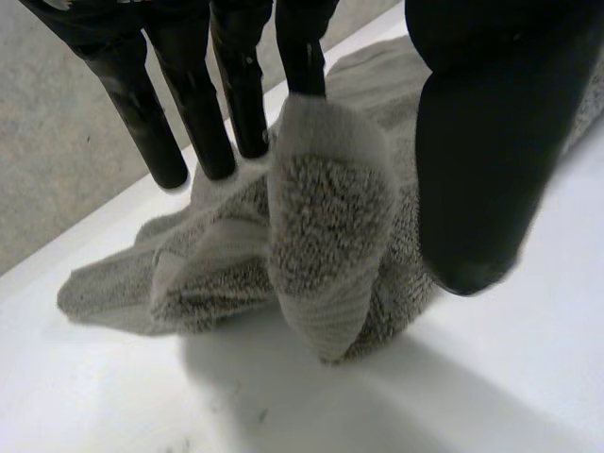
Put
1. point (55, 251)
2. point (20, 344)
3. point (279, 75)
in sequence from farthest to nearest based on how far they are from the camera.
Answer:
point (279, 75) > point (55, 251) > point (20, 344)

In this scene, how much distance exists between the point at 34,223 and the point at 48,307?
287 millimetres

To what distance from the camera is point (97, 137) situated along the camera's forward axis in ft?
2.02

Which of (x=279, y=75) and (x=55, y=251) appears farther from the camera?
(x=279, y=75)

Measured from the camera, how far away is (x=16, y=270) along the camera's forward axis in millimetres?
574

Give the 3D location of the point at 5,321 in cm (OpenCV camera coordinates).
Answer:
(-33.1, 10.2, 40.9)

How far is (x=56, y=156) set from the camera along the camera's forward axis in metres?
0.59

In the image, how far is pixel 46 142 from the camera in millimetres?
579

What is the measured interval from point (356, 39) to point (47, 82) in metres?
0.58

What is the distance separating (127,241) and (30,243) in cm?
28.0

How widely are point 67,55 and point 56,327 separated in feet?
1.47

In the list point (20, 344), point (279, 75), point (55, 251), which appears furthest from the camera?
point (279, 75)

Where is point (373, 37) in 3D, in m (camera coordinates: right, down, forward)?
(0.145, -0.397, 0.758)

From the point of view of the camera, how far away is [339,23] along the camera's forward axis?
0.81m

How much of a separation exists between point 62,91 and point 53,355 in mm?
453

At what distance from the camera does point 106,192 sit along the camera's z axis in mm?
642

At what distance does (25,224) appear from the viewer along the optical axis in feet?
1.93

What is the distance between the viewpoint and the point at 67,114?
586 mm

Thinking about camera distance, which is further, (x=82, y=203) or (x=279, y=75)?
(x=279, y=75)

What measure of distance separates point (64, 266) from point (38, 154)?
23.0 centimetres

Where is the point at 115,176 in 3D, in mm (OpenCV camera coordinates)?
(-328, -94, 644)

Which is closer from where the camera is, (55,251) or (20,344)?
(20,344)

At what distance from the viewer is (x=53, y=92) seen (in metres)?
0.57
